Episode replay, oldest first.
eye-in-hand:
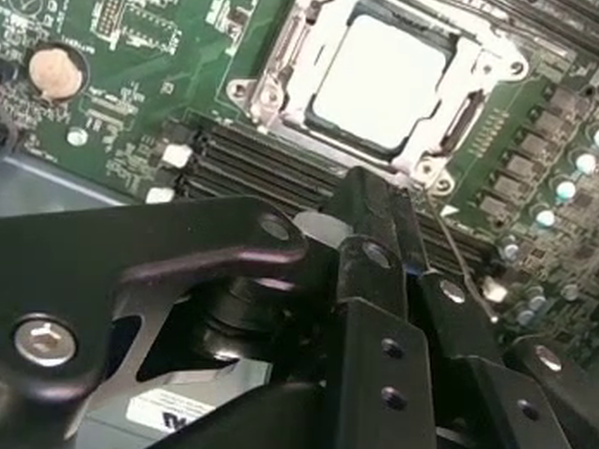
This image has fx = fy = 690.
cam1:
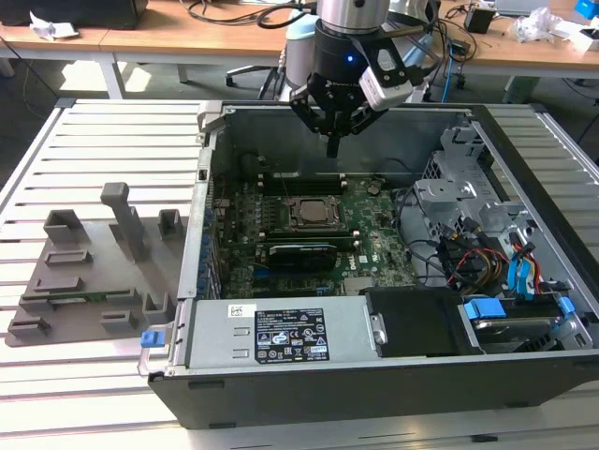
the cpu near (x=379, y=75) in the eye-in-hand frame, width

Approximately 4.3 centimetres.

